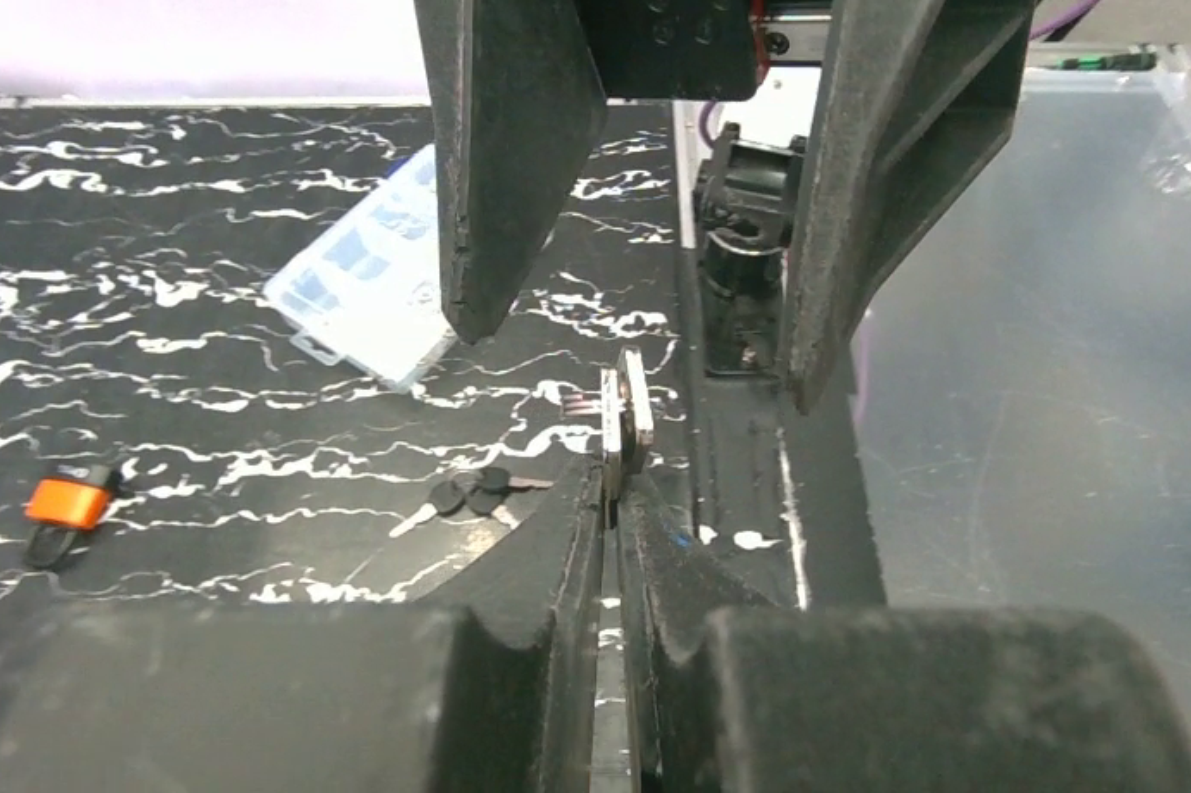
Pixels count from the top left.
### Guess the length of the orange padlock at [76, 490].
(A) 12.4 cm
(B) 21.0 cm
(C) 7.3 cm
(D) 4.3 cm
C

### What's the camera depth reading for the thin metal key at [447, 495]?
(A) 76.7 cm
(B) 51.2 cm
B

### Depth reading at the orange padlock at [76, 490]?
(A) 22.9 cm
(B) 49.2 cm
B

